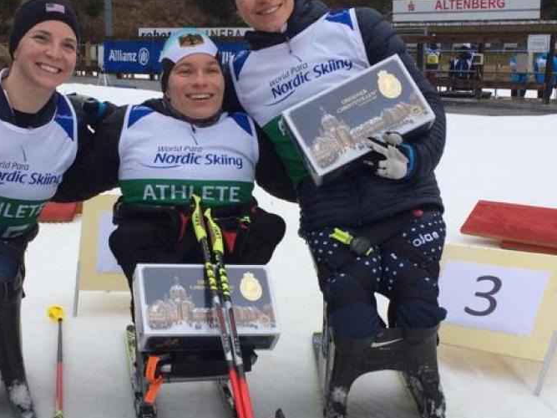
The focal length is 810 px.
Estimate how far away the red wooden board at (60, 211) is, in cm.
635.2
